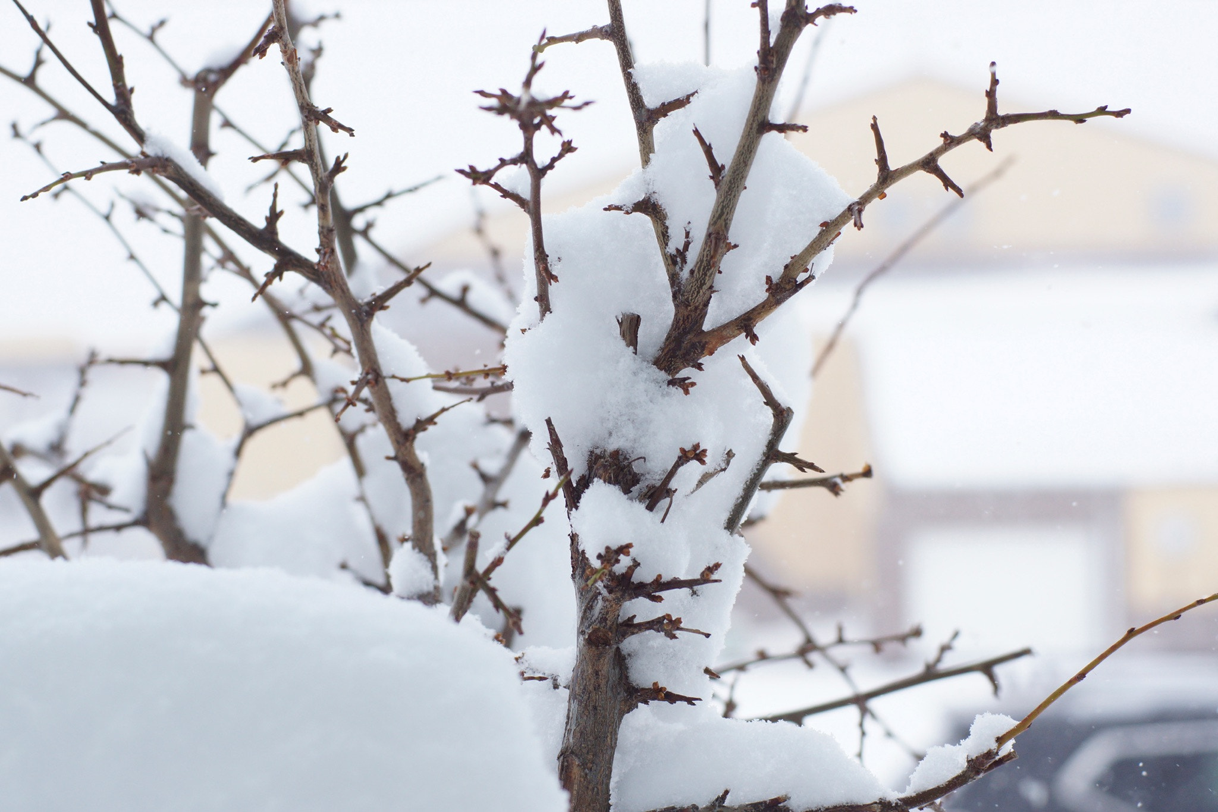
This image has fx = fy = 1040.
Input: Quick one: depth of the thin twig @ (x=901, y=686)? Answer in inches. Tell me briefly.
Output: The distance between the lens and the thin twig @ (x=901, y=686) is 22.9 inches.
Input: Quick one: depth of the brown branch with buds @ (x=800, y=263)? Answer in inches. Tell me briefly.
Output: The distance between the lens and the brown branch with buds @ (x=800, y=263) is 14.8 inches.
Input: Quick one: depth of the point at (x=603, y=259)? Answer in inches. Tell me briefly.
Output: The distance between the lens and the point at (x=603, y=259) is 16.1 inches.
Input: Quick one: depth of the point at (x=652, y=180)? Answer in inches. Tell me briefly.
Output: The distance between the lens and the point at (x=652, y=180) is 15.4 inches.
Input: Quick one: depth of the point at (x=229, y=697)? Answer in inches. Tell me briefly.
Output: The distance between the lens and the point at (x=229, y=697) is 12.2 inches.
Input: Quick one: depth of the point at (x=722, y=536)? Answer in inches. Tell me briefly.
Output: The distance between the lens and the point at (x=722, y=536) is 16.6 inches.
